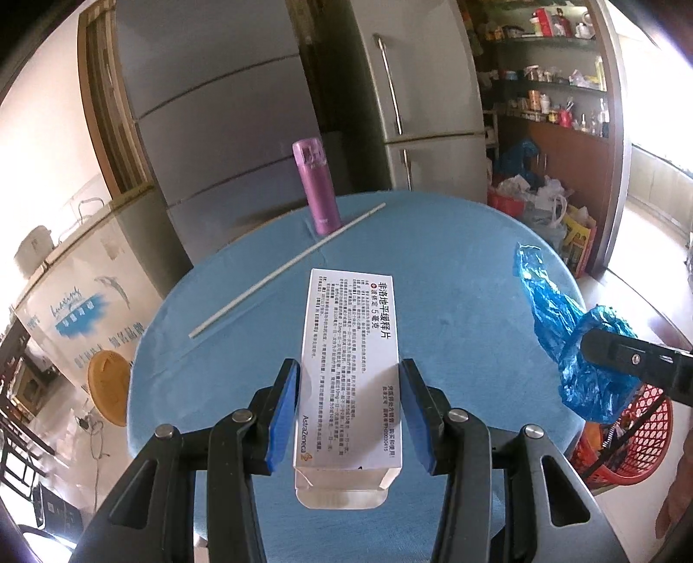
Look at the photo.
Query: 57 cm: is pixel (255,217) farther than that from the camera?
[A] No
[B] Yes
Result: B
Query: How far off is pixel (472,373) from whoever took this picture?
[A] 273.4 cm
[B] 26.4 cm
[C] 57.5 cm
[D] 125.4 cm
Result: B
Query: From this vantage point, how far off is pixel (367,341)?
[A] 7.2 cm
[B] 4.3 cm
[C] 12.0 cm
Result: C
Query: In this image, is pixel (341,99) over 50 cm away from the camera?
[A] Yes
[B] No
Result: A
